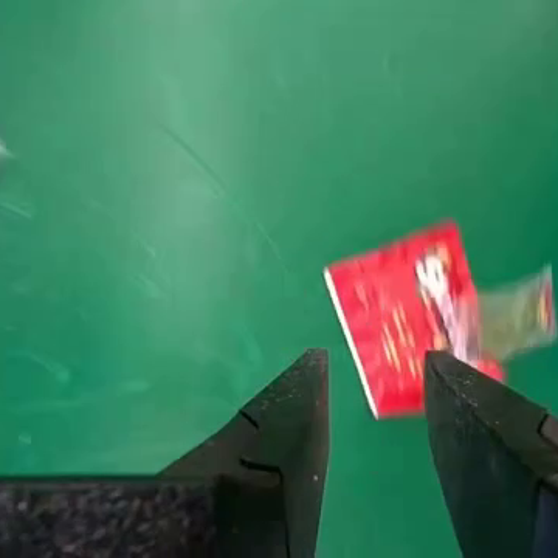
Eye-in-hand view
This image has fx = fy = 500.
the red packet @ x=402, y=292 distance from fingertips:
11.8 cm
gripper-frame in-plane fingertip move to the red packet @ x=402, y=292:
2.0 cm right; 2.5 cm down
